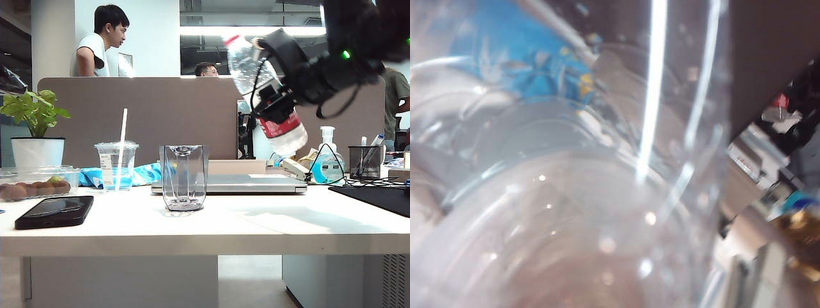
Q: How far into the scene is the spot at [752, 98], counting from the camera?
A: Relative to the camera, the spot at [752, 98] sits at a depth of 52.5 cm.
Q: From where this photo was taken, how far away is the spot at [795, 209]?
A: The distance between the lens and the spot at [795, 209] is 62.3 cm.
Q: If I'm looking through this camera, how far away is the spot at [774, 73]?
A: The spot at [774, 73] sits 49.9 cm from the camera.
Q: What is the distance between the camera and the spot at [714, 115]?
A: The spot at [714, 115] sits 53.1 cm from the camera.
